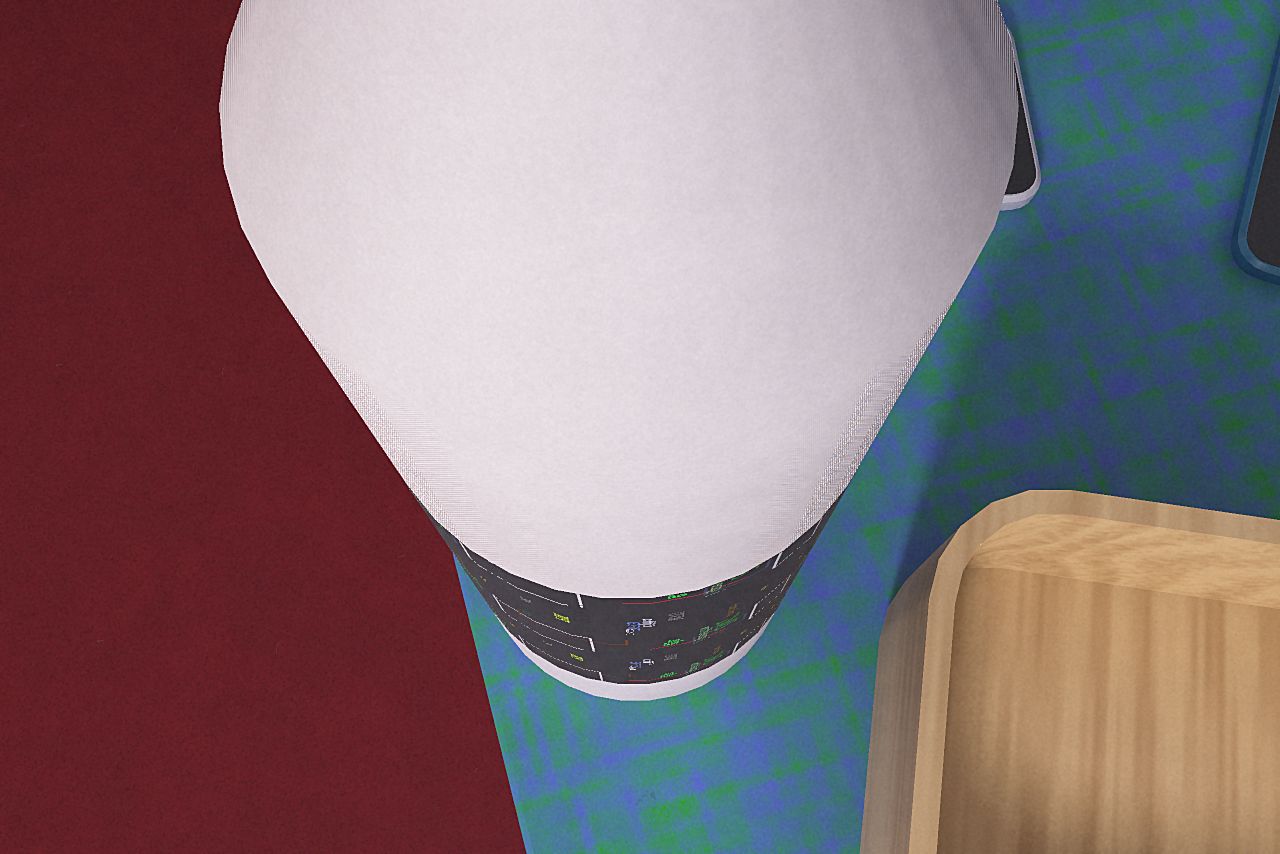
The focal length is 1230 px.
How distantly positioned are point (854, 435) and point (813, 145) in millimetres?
54

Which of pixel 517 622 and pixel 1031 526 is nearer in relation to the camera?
pixel 517 622

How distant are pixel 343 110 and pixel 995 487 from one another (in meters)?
0.290

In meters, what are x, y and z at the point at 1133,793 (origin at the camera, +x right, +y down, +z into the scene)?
(0.133, 0.099, 0.332)

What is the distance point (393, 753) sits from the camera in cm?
119.5

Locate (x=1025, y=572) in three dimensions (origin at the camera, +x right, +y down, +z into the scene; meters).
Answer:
(0.110, 0.041, 0.351)

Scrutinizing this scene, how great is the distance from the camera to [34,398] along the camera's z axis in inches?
51.65

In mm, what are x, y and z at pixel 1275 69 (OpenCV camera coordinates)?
(207, -116, 401)

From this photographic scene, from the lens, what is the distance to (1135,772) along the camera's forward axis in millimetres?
334

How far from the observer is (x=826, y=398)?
4.87 inches

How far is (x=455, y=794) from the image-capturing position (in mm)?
1182

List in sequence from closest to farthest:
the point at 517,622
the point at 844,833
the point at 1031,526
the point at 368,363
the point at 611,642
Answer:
the point at 368,363 < the point at 611,642 < the point at 517,622 < the point at 1031,526 < the point at 844,833

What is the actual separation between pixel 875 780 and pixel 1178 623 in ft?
0.328

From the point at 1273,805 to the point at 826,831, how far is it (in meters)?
0.120

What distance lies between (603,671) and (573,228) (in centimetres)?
19.7

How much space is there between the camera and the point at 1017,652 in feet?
1.128

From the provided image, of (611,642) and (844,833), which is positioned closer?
(611,642)

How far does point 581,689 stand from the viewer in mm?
340

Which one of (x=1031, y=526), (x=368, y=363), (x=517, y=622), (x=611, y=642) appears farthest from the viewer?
(x=1031, y=526)

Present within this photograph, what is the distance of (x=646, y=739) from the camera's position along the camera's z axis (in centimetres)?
34.0

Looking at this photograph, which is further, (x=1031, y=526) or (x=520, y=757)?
(x=520, y=757)

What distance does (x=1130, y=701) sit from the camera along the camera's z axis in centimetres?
33.9

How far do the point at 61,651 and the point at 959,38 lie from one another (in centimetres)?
129.3
